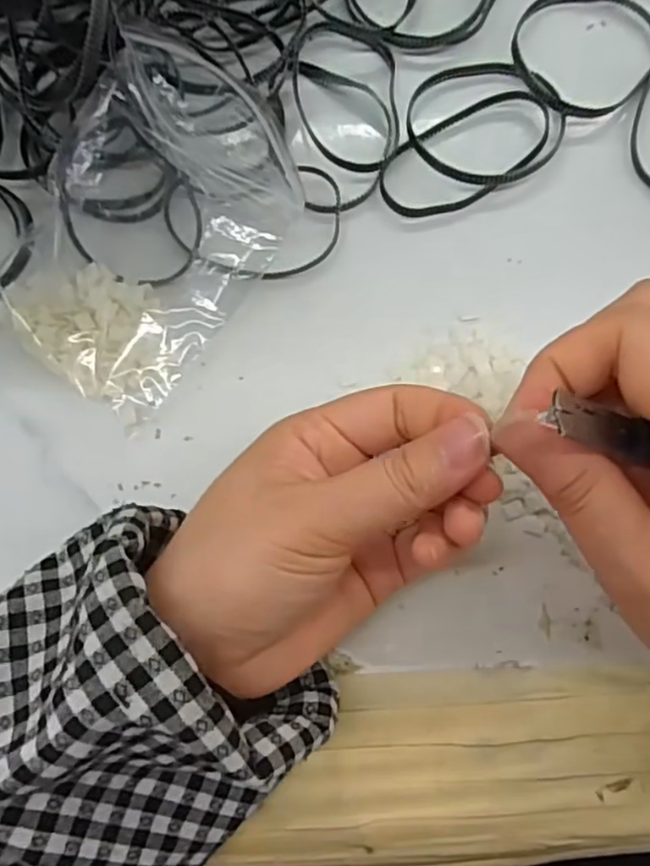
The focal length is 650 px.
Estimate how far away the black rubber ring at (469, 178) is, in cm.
26.1
